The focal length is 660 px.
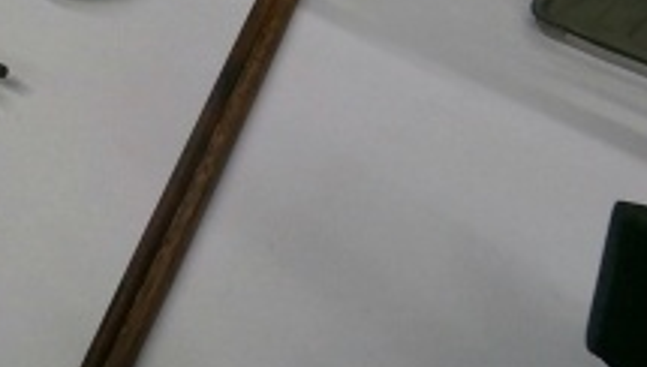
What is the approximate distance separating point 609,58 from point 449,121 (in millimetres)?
54

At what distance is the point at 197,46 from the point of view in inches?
8.56

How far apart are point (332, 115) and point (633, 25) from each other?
87 millimetres

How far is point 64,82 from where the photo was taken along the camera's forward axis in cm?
20.7

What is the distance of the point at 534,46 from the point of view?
0.699 ft

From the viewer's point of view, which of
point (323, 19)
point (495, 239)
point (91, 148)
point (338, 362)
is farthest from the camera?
point (323, 19)

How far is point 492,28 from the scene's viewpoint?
21.9 cm

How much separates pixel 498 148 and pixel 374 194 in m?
0.037

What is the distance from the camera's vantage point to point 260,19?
8.69 inches

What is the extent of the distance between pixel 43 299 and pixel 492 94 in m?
0.137

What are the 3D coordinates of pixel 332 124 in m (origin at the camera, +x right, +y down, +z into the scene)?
(0.002, -0.017, 0.193)

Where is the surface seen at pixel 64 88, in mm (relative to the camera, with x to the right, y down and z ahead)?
(-85, -31, 205)

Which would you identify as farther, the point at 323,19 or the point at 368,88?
the point at 323,19

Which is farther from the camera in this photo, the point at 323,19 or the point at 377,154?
the point at 323,19

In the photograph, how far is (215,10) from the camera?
22.9 cm

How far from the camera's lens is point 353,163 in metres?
0.183

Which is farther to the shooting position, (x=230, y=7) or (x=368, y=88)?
(x=230, y=7)

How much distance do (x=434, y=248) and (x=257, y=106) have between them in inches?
2.70

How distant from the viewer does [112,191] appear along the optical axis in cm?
17.8

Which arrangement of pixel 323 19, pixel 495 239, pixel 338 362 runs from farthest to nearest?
pixel 323 19, pixel 495 239, pixel 338 362

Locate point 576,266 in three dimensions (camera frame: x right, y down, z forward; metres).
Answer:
(0.057, 0.019, 0.163)

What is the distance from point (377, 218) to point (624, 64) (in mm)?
92

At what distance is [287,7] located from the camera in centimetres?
22.5
